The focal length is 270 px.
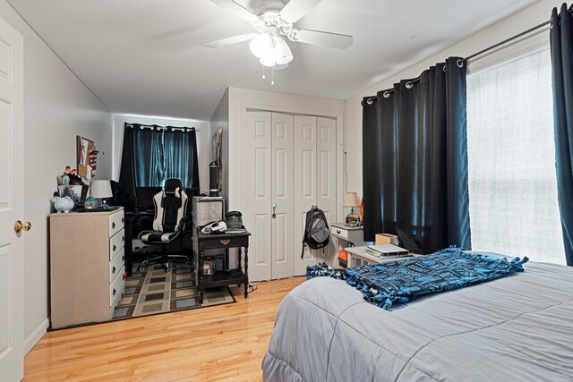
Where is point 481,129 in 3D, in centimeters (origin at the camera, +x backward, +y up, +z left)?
(-231, 52, -164)

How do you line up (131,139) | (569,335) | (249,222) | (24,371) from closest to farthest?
(569,335), (24,371), (249,222), (131,139)

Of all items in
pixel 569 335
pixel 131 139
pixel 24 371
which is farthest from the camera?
pixel 131 139

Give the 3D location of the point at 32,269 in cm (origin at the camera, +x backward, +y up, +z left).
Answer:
(-223, -64, 206)

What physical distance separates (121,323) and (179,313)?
51 cm

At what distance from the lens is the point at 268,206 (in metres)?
3.79

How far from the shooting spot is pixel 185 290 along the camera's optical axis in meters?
3.40

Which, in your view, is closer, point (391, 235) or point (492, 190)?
point (492, 190)

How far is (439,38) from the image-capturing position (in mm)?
2404

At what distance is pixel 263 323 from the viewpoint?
102 inches

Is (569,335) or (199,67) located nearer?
(569,335)

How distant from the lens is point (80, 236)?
2.53 metres

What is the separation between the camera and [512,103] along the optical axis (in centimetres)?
209

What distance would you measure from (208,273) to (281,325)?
2123 mm

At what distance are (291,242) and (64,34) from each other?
129 inches

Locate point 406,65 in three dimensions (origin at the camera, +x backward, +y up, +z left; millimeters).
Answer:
(-2957, 1352, -1299)

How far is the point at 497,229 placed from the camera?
7.26 ft

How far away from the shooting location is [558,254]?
184 cm

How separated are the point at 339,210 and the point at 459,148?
209cm

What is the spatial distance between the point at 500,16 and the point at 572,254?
1.75 m

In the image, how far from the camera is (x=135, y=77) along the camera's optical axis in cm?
329

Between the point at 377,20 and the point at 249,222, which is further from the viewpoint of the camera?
the point at 249,222

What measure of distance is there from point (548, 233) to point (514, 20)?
62.0 inches
